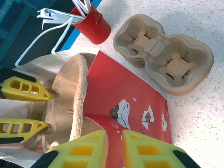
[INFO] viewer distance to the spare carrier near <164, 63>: 30.0 cm
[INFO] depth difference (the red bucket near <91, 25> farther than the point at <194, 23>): 7.8 cm
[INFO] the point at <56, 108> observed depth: 17.5 cm
